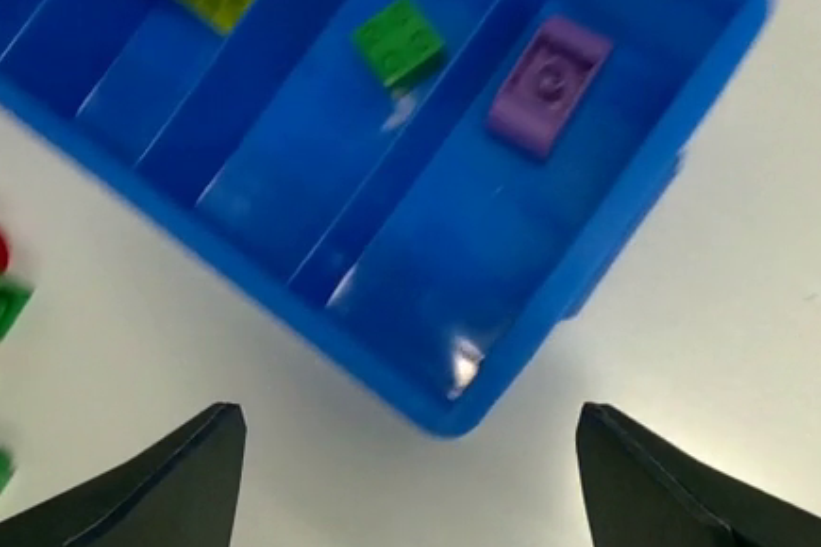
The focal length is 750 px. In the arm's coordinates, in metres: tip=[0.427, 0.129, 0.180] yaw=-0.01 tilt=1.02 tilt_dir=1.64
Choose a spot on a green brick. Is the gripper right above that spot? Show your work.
Green brick: pixel (399, 42)
Spot straight below the gripper: (450, 427)
Error right in the picture: about -0.025 m
Error up in the picture: about 0.172 m
Picture right, in the arm's axes = (cos(yaw), sin(yaw)) = (cos(-0.01), sin(-0.01)) = (1.000, -0.010)
Picture up, in the arm's axes = (-sin(yaw), cos(yaw)) = (0.010, 1.000)
Move = error right * picture right + error up * picture up = -0.025 * (1.000, -0.010) + 0.172 * (0.010, 1.000) = (-0.023, 0.172) m
Goal = tip + move = (0.427, 0.129) + (-0.023, 0.172) = (0.404, 0.301) m
Distance to move = sqrt((-0.023)^2 + 0.172^2) = 0.174 m
Lined up (within 0.02 m)? 0.174 >= 0.02, so no
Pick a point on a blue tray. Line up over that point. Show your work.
Blue tray: pixel (419, 248)
Spot straight below the gripper: (450, 427)
Error right in the picture: about -0.019 m
Error up in the picture: about 0.083 m
Picture right, in the arm's axes = (cos(yaw), sin(yaw)) = (cos(-0.01), sin(-0.01)) = (1.000, -0.010)
Picture up, in the arm's axes = (-sin(yaw), cos(yaw)) = (0.010, 1.000)
Move = error right * picture right + error up * picture up = -0.019 * (1.000, -0.010) + 0.083 * (0.010, 1.000) = (-0.018, 0.083) m
Goal = tip + move = (0.427, 0.129) + (-0.018, 0.083) = (0.409, 0.212) m
Distance to move = sqrt((-0.018)^2 + 0.083^2) = 0.085 m
Lined up already (within 0.02 m)? 0.085 >= 0.02, so no
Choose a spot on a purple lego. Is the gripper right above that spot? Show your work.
Purple lego: pixel (536, 99)
Spot straight below the gripper: (450, 427)
Error right in the picture: about 0.036 m
Error up in the picture: about 0.142 m
Picture right, in the arm's axes = (cos(yaw), sin(yaw)) = (cos(-0.01), sin(-0.01)) = (1.000, -0.010)
Picture up, in the arm's axes = (-sin(yaw), cos(yaw)) = (0.010, 1.000)
Move = error right * picture right + error up * picture up = 0.036 * (1.000, -0.010) + 0.142 * (0.010, 1.000) = (0.037, 0.142) m
Goal = tip + move = (0.427, 0.129) + (0.037, 0.142) = (0.464, 0.271) m
Distance to move = sqrt(0.037^2 + 0.142^2) = 0.147 m
Lined up (within 0.02 m)? 0.147 >= 0.02, so no
